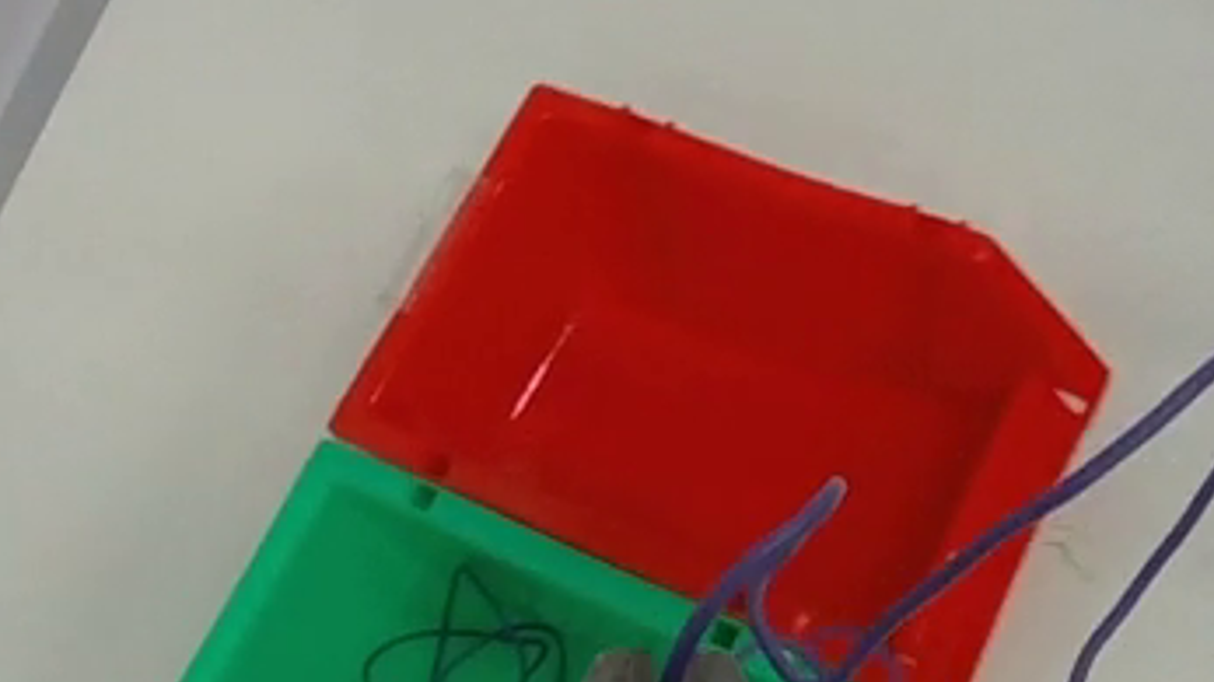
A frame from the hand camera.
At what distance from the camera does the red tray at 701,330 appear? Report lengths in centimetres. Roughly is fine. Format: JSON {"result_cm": 48}
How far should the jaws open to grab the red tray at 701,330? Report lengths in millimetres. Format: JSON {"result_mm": 117}
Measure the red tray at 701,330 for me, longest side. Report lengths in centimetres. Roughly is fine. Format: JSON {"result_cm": 17}
